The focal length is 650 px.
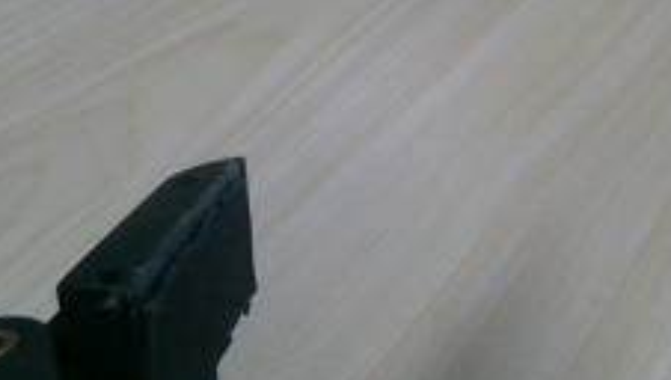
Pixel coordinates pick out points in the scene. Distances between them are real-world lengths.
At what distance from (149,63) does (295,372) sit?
4.38 inches

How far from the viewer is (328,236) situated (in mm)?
182

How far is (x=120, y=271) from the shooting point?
2.82 inches

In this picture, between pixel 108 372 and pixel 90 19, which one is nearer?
pixel 108 372

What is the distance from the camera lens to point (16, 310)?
16.9 cm

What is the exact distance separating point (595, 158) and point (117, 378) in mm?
167

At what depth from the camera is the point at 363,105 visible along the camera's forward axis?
20.7 centimetres

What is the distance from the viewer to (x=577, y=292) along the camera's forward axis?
0.173 meters

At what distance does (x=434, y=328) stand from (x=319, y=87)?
0.087 m

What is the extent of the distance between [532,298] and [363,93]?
3.33 inches

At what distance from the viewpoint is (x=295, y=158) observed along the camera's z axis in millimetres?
195

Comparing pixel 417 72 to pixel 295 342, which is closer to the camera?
pixel 295 342

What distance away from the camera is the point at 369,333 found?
16.7cm

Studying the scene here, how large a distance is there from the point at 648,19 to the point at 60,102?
0.209 meters

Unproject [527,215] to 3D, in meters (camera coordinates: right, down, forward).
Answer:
(0.057, 0.008, 0.186)

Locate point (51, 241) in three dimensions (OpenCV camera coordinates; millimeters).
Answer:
(-73, 13, 180)

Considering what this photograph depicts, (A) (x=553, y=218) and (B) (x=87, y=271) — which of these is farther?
(A) (x=553, y=218)

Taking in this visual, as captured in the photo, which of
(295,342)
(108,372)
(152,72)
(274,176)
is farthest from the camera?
(152,72)

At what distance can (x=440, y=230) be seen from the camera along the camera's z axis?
7.21 inches

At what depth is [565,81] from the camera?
0.705ft

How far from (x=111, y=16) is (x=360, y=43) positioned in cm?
8.4

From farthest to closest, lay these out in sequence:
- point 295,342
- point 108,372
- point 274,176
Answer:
point 274,176
point 295,342
point 108,372

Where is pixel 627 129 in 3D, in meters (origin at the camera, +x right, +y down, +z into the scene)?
(0.098, -0.020, 0.204)
